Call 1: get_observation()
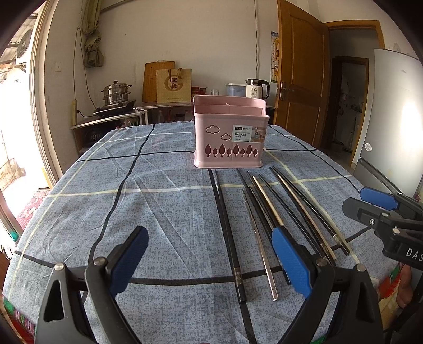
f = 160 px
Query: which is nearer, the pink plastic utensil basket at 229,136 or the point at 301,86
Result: The pink plastic utensil basket at 229,136.
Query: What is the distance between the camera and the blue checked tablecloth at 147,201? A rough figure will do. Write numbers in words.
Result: Twenty-three centimetres.
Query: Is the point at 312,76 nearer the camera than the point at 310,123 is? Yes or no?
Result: Yes.
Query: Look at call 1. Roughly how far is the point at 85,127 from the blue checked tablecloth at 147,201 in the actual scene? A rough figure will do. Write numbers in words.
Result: One hundred forty-seven centimetres.
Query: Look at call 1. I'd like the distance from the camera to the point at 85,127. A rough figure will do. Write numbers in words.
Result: One hundred twelve centimetres.
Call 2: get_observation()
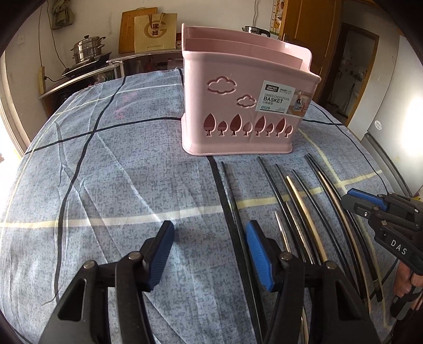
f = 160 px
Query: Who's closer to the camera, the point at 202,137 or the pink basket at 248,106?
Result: The pink basket at 248,106.
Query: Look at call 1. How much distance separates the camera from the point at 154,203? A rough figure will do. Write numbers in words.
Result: Twenty-three centimetres.
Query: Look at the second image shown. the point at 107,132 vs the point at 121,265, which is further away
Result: The point at 107,132.
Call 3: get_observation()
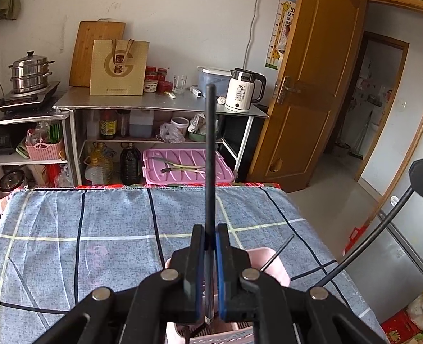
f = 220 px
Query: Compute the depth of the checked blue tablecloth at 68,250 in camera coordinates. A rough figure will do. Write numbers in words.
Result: Thirty-three centimetres.
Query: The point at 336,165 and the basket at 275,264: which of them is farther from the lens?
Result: The point at 336,165.
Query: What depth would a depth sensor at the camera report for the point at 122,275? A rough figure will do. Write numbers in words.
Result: Thirty-three centimetres.
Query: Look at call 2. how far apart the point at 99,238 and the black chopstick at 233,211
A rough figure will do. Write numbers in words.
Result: Twelve centimetres.
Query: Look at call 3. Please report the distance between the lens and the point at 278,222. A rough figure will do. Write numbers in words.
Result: Fifty-three centimetres.
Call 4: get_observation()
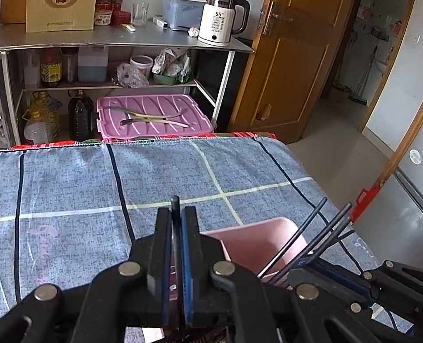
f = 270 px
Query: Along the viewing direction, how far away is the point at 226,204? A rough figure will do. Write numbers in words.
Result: Forty-four centimetres.
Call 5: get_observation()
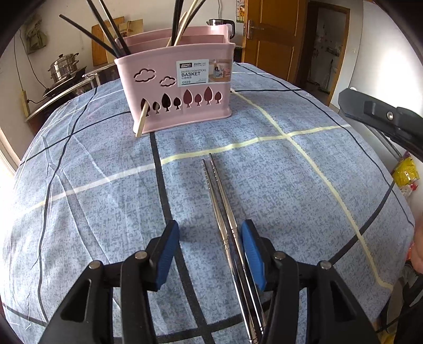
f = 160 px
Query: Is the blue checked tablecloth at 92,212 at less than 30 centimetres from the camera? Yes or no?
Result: Yes.
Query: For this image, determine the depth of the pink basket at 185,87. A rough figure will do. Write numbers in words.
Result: Seventeen centimetres.
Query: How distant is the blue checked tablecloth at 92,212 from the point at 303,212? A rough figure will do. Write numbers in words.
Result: Twenty centimetres.
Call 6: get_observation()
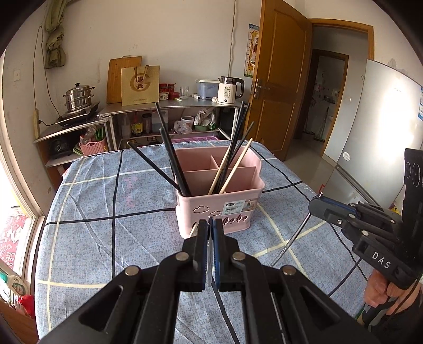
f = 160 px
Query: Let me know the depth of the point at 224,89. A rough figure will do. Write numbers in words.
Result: One hundred eleven centimetres.
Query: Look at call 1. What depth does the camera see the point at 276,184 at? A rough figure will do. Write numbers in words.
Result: Twenty-eight centimetres.
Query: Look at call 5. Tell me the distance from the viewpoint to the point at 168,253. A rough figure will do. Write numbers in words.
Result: Nine centimetres.
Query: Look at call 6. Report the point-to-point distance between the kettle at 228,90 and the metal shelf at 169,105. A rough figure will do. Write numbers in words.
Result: Forty-seven centimetres.
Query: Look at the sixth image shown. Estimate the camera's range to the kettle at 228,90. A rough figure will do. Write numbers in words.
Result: One hundred eleven centimetres.
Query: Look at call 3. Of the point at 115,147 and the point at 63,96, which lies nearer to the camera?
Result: The point at 63,96.
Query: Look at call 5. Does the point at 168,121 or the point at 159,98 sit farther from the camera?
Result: The point at 168,121.
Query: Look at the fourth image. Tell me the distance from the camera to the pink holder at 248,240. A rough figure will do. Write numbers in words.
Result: Twenty-six centimetres.
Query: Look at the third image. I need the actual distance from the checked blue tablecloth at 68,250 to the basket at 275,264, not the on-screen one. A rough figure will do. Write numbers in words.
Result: Thirty-six centimetres.
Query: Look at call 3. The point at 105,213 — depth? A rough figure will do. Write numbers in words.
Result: Forty-four centimetres.
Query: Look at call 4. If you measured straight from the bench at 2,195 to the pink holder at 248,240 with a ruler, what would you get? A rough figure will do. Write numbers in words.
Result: Thirty-six centimetres.
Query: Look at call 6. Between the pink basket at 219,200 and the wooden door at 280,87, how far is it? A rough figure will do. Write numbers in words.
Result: One hundred fifty-three centimetres.
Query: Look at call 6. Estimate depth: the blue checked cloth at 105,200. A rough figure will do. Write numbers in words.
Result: Thirty-three centimetres.
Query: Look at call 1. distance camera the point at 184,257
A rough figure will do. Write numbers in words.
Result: Sixteen centimetres.
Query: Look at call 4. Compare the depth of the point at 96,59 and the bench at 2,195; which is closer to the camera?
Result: The bench at 2,195.
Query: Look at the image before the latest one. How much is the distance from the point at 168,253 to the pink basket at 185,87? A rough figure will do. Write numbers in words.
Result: Eighteen centimetres.
